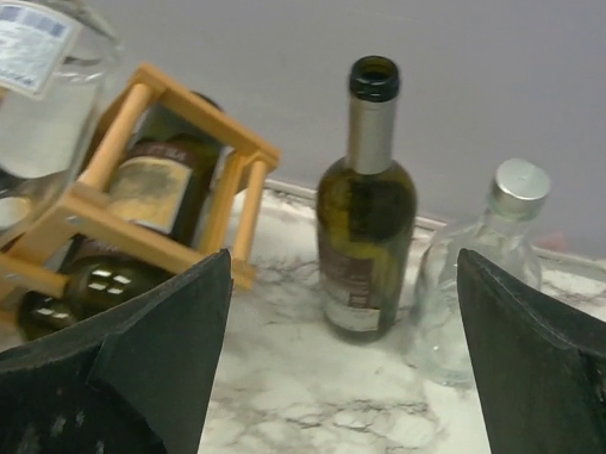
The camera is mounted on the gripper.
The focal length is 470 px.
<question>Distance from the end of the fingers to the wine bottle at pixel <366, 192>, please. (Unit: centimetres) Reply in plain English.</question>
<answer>Around 15.4 cm to the wine bottle at pixel <366, 192>.</answer>
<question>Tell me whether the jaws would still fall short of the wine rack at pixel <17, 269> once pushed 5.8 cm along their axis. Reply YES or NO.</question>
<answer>YES</answer>
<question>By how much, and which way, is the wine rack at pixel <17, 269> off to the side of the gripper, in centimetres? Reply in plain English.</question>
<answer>Maybe 22.4 cm to the left.</answer>
